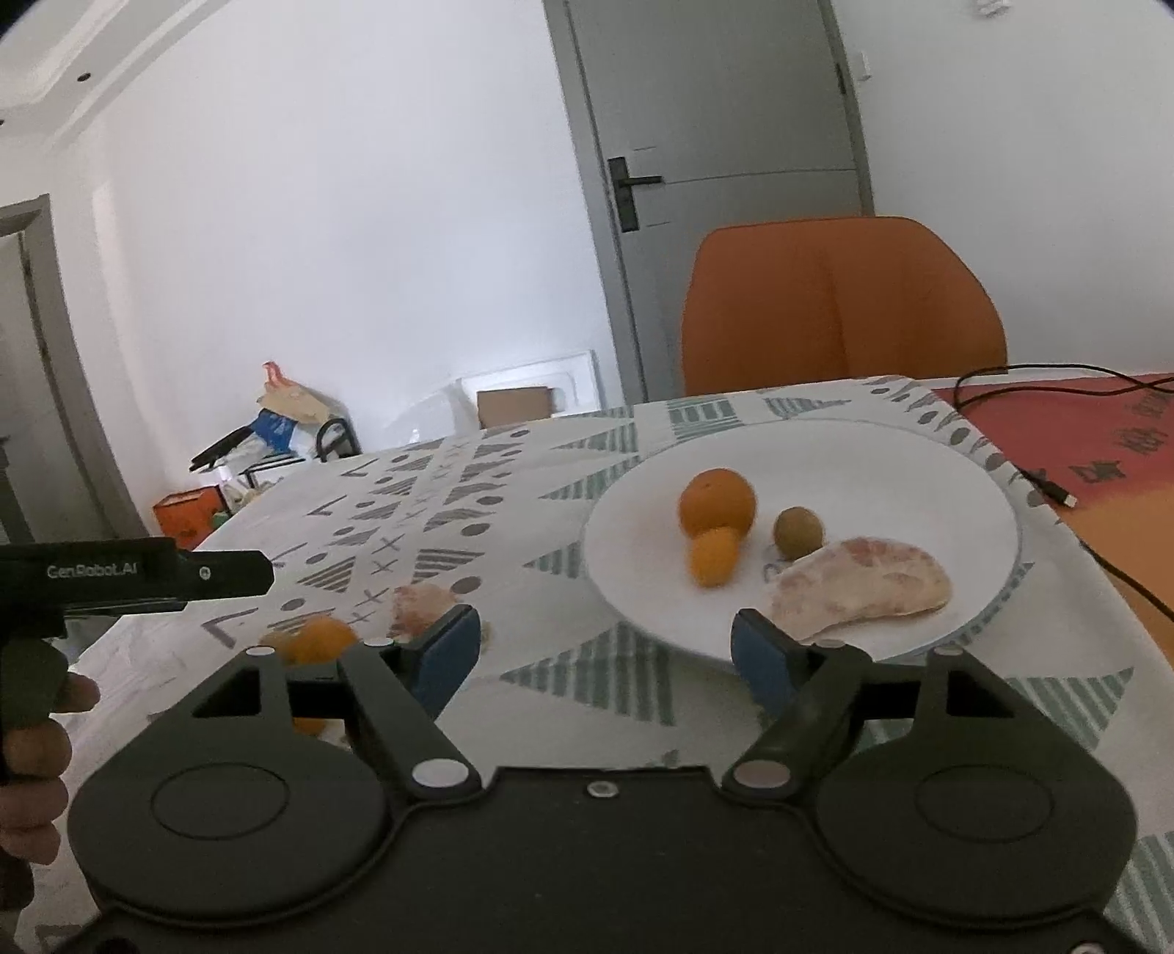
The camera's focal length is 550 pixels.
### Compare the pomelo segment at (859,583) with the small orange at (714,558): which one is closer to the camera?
The pomelo segment.

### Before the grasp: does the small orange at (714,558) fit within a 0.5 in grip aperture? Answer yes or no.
No.

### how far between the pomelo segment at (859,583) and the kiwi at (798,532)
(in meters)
0.044 m.

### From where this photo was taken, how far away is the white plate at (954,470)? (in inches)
9.5 in.

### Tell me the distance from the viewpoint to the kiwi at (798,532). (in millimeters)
247 mm.

